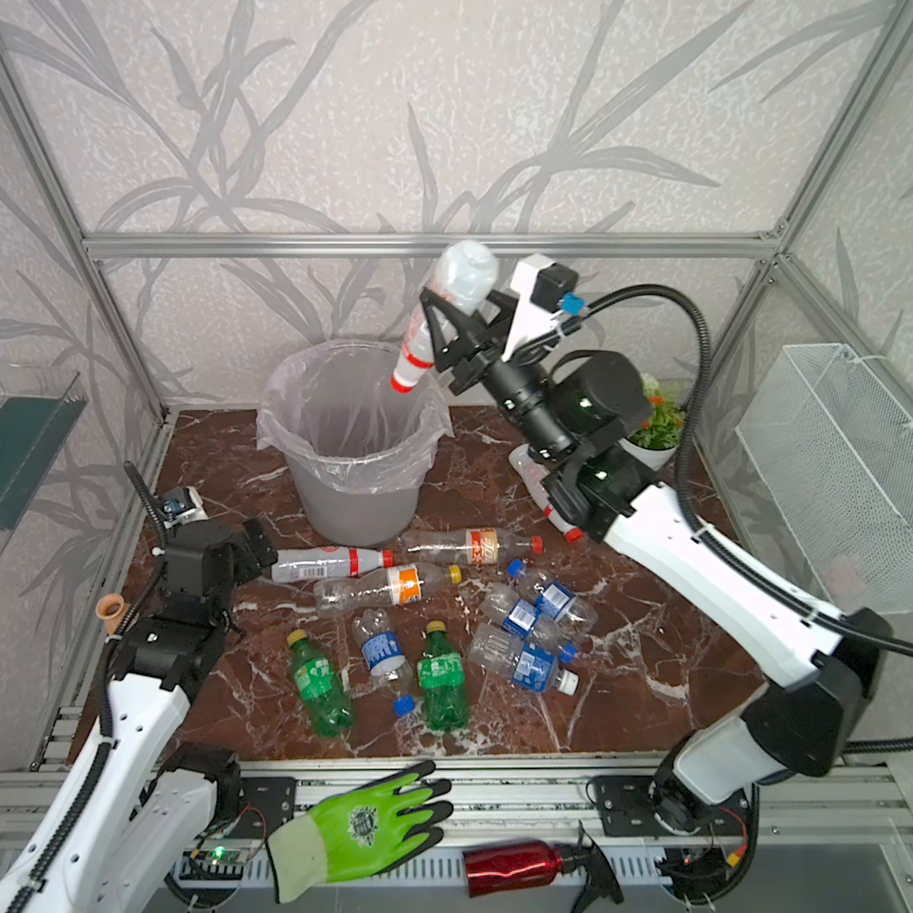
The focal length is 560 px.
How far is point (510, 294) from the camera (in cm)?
106.3
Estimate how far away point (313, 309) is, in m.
1.081
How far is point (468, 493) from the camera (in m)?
1.093
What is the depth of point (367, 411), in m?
1.021
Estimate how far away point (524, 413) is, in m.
0.545
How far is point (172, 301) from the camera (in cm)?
106.0
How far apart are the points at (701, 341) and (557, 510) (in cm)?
20.0
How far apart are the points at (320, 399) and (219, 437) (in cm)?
33.5
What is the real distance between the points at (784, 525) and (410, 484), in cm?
54.6
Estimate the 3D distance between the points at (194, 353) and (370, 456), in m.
0.579
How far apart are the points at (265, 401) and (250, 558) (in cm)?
27.1
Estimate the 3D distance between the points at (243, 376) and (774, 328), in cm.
104.1
